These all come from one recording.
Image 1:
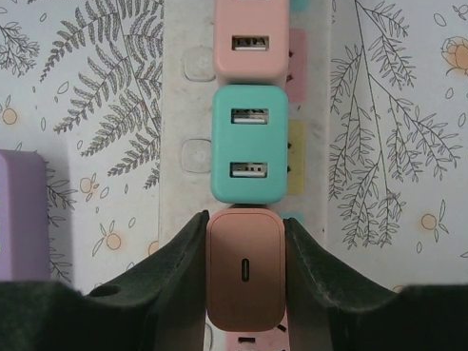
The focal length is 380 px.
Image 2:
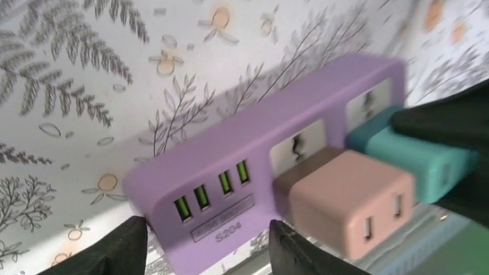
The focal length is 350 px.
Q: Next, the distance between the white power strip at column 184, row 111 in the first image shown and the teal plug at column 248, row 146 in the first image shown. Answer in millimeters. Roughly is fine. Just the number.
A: 58
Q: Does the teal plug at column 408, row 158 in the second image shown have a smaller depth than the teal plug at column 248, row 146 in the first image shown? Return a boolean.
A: False
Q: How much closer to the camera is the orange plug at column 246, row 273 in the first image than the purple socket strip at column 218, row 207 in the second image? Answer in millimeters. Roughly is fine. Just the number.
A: 28
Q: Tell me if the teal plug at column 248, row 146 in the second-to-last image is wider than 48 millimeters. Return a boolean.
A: False
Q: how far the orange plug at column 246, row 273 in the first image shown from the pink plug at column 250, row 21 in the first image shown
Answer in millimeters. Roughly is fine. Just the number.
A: 84
